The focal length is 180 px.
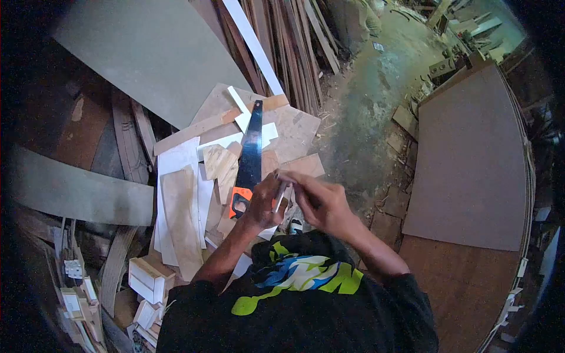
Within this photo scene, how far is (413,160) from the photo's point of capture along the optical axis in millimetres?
1409

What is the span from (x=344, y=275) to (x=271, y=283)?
0.451 feet

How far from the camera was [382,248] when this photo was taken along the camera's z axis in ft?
0.983

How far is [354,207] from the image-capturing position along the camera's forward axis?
1423 millimetres

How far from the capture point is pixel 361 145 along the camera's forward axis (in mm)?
1461

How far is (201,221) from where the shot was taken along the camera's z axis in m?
0.651

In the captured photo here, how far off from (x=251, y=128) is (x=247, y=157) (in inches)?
5.02

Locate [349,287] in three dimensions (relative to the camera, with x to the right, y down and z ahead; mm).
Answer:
(107, 188, 257)

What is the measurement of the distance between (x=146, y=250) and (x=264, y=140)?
780 millimetres

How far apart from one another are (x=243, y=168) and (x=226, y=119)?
9.24 inches

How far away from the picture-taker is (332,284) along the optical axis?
0.276 meters

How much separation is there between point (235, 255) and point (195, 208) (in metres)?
0.412

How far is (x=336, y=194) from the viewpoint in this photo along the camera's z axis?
245 mm

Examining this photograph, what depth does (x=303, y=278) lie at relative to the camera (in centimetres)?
30.4

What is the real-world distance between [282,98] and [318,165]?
0.337 meters

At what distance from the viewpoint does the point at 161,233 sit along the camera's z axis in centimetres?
60.6

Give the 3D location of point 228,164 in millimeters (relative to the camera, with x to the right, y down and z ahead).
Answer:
(-223, -53, 669)

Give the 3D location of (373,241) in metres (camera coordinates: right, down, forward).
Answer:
(0.161, 0.118, 0.294)
